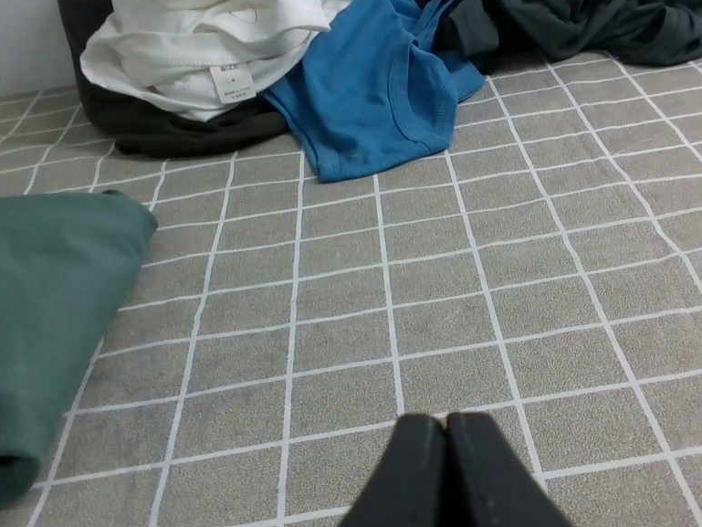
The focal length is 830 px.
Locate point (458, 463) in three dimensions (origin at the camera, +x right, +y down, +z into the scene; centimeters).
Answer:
(1.3, 2.4, 9.8)

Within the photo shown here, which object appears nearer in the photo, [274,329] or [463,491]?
[463,491]

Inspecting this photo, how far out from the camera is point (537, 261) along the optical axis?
417 mm

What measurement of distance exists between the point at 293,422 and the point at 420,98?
294mm

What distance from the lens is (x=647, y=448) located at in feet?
1.003

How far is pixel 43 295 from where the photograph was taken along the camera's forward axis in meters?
0.382

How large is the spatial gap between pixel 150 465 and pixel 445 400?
0.123 m

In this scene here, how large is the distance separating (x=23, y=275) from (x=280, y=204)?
0.552 ft

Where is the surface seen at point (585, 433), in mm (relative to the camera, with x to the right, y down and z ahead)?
(91, 66, 317)

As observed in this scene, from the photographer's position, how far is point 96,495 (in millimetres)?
338

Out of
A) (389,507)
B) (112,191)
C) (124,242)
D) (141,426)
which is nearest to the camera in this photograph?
(389,507)

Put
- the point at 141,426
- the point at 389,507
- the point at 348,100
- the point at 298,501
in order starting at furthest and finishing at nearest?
the point at 348,100 > the point at 141,426 > the point at 298,501 > the point at 389,507

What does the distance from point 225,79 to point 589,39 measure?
0.279 metres

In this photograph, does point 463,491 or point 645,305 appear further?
point 645,305

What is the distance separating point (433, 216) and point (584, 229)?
88mm

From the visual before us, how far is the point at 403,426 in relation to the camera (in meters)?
0.109

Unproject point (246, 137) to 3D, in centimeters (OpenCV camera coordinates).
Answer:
(-7.3, -8.9, 58.9)

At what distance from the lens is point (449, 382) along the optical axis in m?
0.354

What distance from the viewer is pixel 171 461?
34.6 centimetres

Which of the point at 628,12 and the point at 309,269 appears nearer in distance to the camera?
the point at 309,269

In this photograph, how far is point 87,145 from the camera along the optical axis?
645 millimetres

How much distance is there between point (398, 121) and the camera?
0.566 meters

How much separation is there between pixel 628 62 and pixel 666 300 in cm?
29.9
